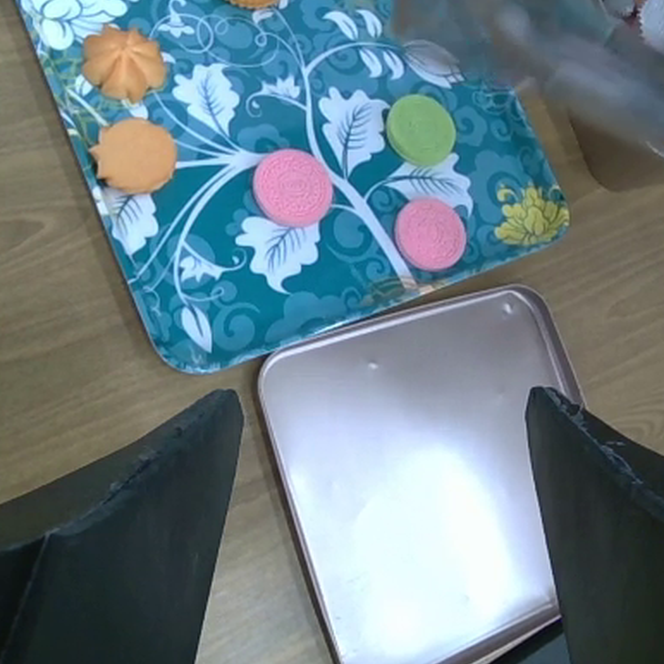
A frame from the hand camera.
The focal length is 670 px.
[request] width of the orange cookie @ (133, 152)?
1. 39 millimetres
2. 18 millimetres
3. 180 millimetres
4. 84 millimetres
[reply] 1
